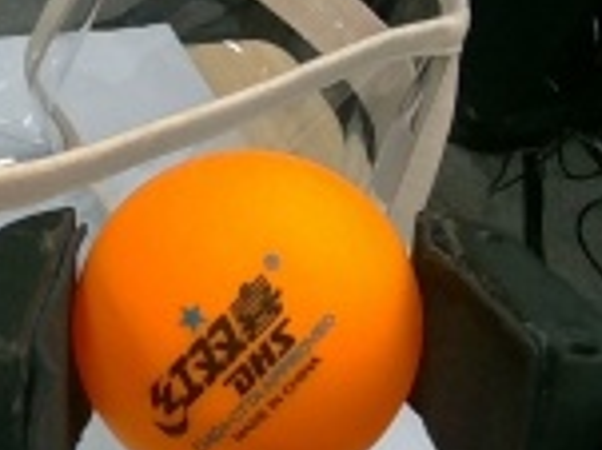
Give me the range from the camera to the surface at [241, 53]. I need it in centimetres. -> That's 55.7 centimetres.
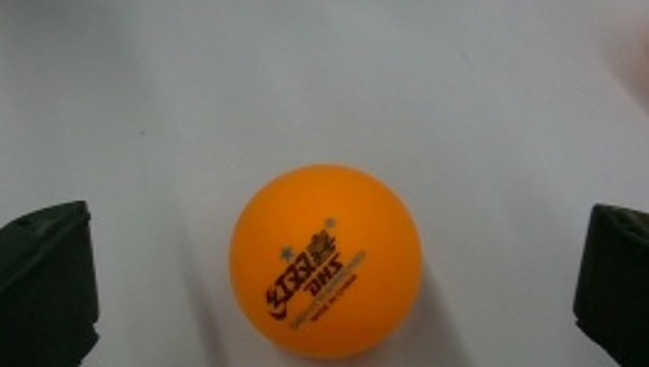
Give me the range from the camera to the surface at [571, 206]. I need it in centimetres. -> That's 14.5 centimetres.
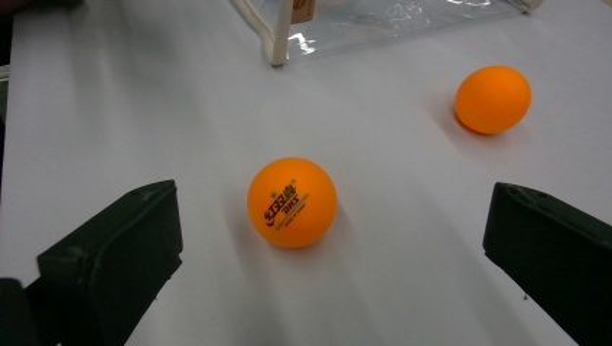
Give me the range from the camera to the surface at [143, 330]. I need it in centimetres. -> That's 12.6 centimetres.
